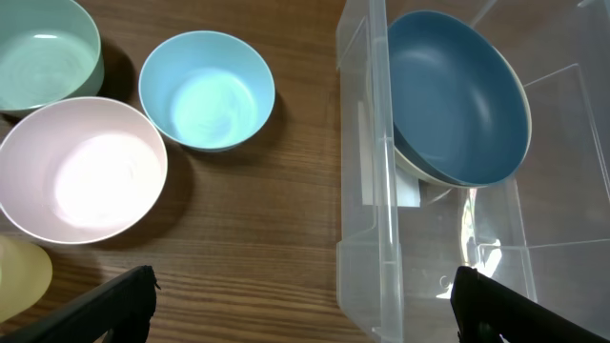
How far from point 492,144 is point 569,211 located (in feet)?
0.55

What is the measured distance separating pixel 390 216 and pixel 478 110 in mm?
260

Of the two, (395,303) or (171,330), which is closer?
(395,303)

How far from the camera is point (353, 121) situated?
0.32 meters

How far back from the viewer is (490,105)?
1.216ft

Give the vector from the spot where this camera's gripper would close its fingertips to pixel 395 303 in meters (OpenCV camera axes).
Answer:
(0.053, 0.044, 0.086)

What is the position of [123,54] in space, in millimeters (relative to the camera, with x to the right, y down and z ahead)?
(-190, -122, 318)

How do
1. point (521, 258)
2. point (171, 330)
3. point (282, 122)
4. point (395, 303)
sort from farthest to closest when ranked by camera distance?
point (521, 258) > point (282, 122) > point (171, 330) > point (395, 303)

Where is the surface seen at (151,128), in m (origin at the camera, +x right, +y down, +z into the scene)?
(-0.132, -0.038, 0.261)

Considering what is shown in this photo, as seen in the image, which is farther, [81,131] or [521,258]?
[521,258]

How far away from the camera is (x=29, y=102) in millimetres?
284

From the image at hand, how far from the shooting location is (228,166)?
31.4 cm

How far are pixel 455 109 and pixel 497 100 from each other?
4.6cm

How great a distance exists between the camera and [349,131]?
13.00 inches

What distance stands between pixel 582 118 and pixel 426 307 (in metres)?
0.26

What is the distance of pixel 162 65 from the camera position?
290 mm

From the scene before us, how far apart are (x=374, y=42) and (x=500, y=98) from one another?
219 mm

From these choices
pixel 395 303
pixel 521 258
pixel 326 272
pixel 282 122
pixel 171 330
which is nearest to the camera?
pixel 395 303

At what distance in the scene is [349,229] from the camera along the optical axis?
0.30 metres

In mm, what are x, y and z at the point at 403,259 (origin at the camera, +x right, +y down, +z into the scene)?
(104, 94, 332)

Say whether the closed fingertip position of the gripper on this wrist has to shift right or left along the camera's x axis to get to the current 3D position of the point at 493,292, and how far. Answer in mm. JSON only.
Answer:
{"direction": "right", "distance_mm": 47}

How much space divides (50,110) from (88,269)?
13.5 cm

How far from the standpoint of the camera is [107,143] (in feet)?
0.94

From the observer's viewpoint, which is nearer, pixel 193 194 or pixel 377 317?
pixel 377 317

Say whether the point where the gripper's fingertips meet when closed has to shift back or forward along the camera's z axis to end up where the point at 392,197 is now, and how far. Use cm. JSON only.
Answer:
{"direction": "forward", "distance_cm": 10.5}

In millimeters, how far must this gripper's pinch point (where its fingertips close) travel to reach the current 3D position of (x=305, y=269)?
219

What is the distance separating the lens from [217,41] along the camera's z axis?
0.992ft
